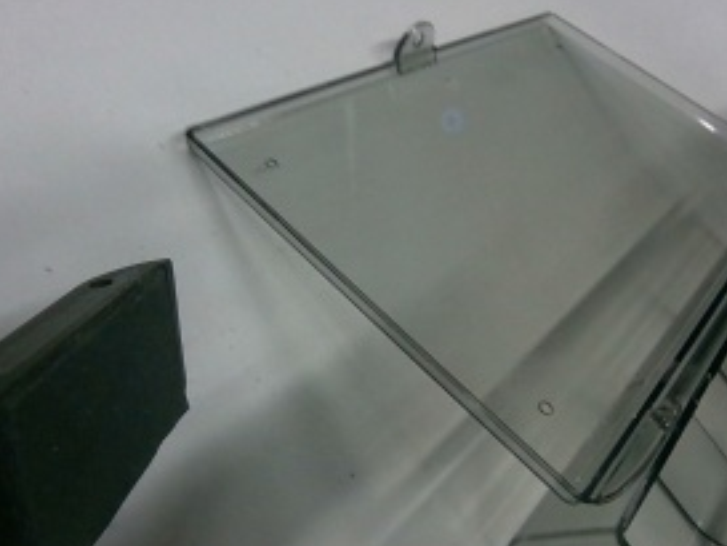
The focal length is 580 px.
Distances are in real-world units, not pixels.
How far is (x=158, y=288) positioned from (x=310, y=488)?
0.224ft

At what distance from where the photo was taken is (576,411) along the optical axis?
0.168 meters

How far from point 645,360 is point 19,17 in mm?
207

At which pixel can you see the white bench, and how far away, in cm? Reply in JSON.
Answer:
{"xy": [17, 102], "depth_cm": 13.9}

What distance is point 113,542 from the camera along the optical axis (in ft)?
0.365

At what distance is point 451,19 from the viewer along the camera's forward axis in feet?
0.731

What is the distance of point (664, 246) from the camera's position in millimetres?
220

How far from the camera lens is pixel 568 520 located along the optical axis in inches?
4.50

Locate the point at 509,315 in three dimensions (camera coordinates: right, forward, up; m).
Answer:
(0.045, 0.173, -0.013)

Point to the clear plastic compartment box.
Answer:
(709, 502)

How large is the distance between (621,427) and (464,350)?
5.2cm

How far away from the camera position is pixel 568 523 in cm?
11.4

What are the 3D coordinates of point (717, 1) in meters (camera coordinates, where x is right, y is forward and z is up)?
(0.230, 0.352, 0.177)

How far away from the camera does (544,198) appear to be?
20.2 cm

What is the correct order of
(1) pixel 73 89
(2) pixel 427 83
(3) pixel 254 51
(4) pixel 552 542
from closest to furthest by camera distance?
(4) pixel 552 542 → (1) pixel 73 89 → (3) pixel 254 51 → (2) pixel 427 83

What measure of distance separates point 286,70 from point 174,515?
0.125m

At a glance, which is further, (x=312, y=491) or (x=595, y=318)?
(x=595, y=318)

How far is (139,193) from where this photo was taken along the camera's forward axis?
0.141 m

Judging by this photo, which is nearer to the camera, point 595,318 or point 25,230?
point 25,230
